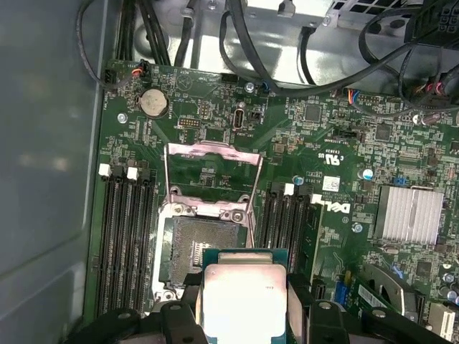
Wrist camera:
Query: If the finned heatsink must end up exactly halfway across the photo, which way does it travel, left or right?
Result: left
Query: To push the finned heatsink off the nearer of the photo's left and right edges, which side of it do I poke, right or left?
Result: left
